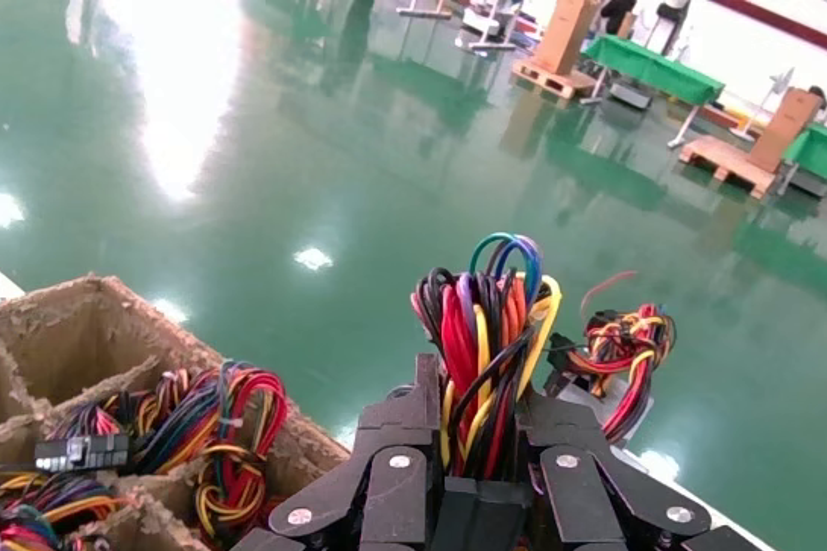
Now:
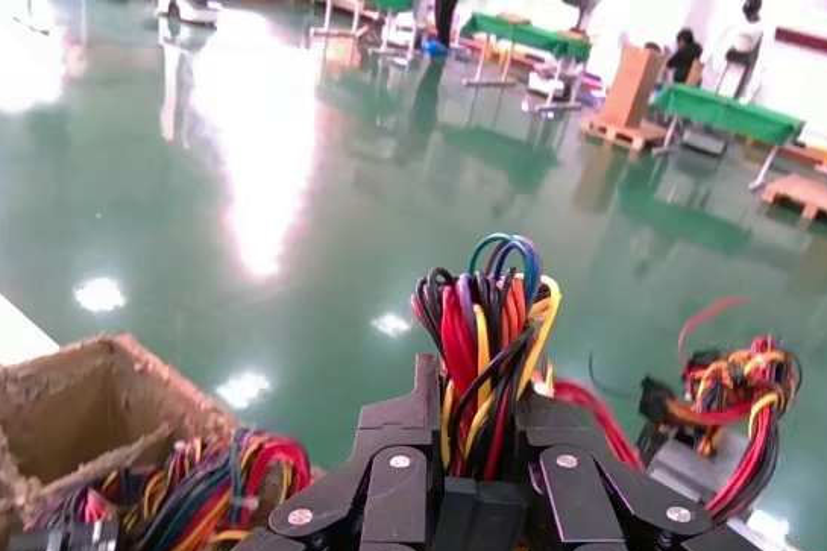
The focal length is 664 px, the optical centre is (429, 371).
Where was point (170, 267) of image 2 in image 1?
[88, 188]
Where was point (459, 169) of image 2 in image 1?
[387, 102]
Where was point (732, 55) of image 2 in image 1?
[663, 10]
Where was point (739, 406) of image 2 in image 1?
[625, 358]
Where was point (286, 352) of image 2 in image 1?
[213, 283]
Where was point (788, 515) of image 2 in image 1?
[675, 454]
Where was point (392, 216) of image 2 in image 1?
[320, 148]
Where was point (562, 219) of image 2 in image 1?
[489, 162]
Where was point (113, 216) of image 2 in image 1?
[22, 128]
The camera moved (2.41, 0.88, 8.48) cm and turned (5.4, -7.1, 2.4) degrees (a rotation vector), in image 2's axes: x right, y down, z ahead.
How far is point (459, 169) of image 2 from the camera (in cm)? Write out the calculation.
Match in image 1: (387, 102)
Lens distortion: small
Without the rotation = (387, 102) rotated by (-5.4, 7.1, -2.4) degrees = (460, 173)
Shift in y = 173 - 169 = 4 px, too small to triangulate
Depth by eye ~ 450.0 cm
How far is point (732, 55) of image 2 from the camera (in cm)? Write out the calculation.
Match in image 1: (663, 10)
Lens distortion: small
Without the rotation = (663, 10) rotated by (-5.4, 7.1, -2.4) degrees = (732, 61)
Shift in y = 61 - 55 = 6 px, too small to triangulate
Depth by eye ~ 609.0 cm
